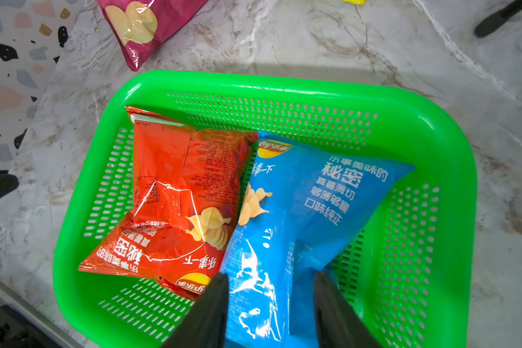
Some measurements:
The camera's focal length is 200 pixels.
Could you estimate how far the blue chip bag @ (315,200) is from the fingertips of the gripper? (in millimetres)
about 86 millimetres
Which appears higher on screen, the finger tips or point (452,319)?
the finger tips
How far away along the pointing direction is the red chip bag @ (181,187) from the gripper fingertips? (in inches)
about 4.6 inches
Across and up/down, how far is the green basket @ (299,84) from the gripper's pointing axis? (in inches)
right: 1.0 inches, up: 2.6 inches
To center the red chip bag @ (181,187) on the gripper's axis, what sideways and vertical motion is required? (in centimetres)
left: 9.7 centimetres, down: 2.6 centimetres
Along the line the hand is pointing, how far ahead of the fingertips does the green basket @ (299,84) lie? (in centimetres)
about 14.2 centimetres
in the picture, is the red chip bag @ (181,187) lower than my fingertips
no
